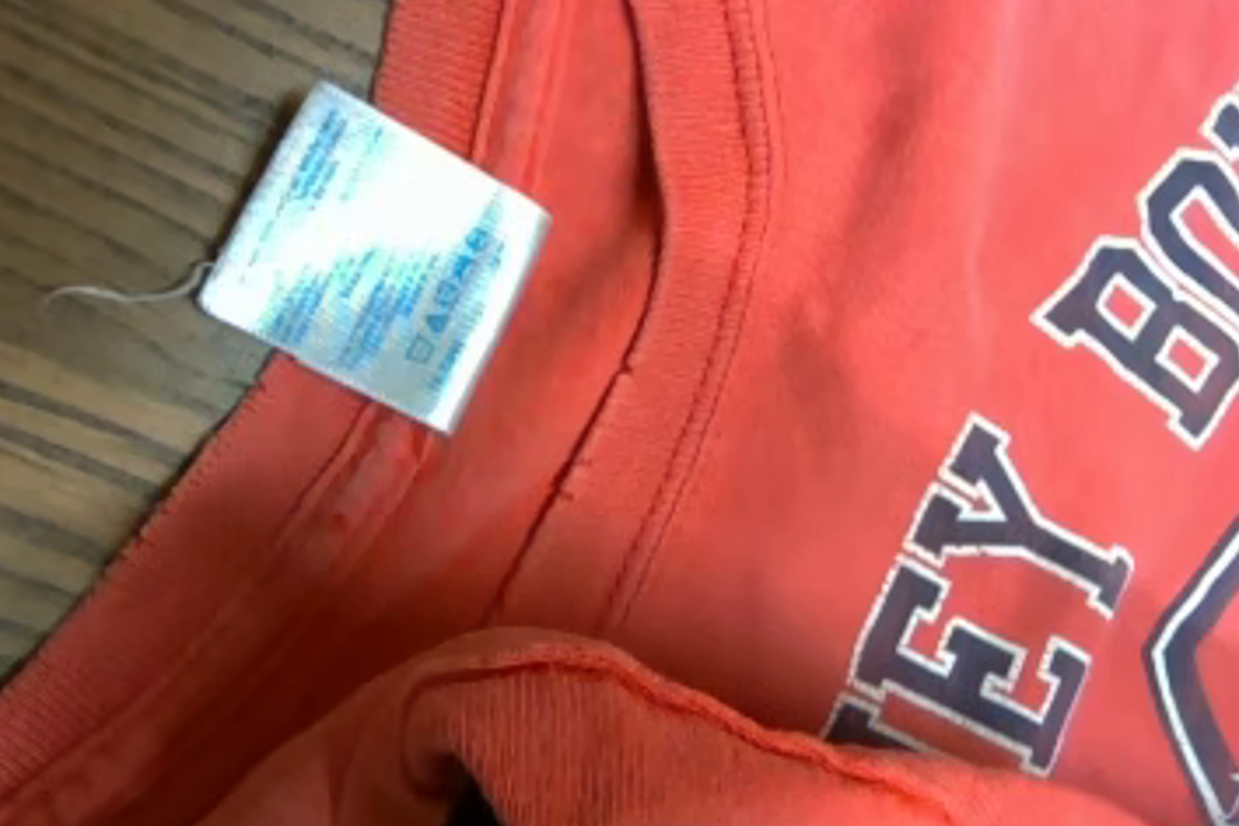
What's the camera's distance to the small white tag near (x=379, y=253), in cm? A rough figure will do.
15

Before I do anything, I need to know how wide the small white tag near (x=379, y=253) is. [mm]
35

